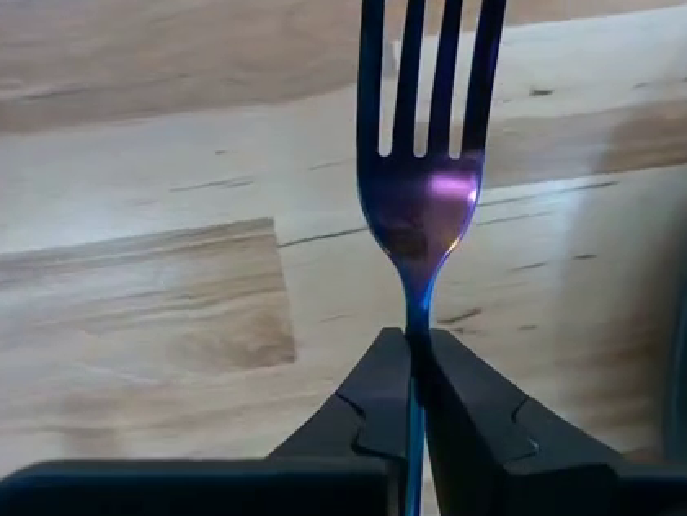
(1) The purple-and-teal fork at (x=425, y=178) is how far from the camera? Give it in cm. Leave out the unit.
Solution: 10.3
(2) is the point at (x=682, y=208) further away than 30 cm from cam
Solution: nope
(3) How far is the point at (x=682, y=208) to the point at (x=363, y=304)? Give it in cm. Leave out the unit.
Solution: 10.2
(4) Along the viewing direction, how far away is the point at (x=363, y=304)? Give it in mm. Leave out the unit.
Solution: 161
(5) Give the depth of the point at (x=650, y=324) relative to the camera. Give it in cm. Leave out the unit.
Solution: 15.9
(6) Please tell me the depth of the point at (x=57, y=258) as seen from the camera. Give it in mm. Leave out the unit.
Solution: 161
